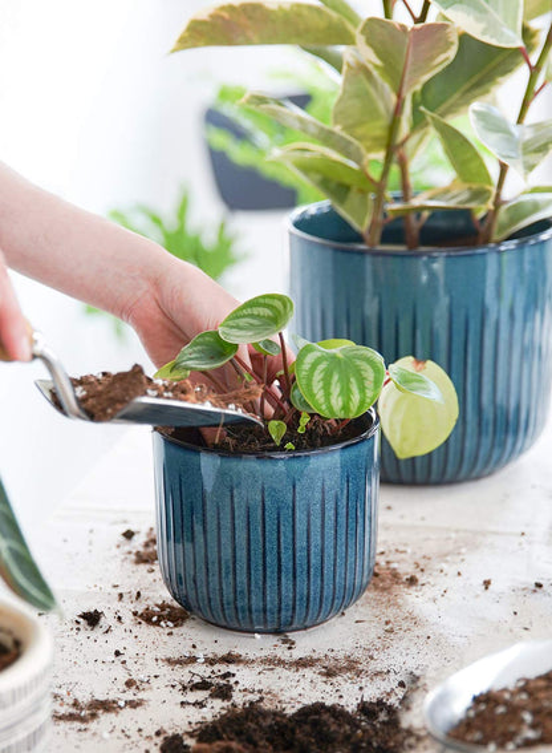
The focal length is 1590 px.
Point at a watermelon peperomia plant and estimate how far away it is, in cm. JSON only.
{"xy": [325, 379], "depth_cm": 94.3}
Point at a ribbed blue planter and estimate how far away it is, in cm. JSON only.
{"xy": [268, 530], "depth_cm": 96.7}
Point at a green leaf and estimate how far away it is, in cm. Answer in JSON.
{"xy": [307, 125], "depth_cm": 118.0}
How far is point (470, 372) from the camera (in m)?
1.178
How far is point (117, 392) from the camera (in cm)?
92.1
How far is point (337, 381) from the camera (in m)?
0.941
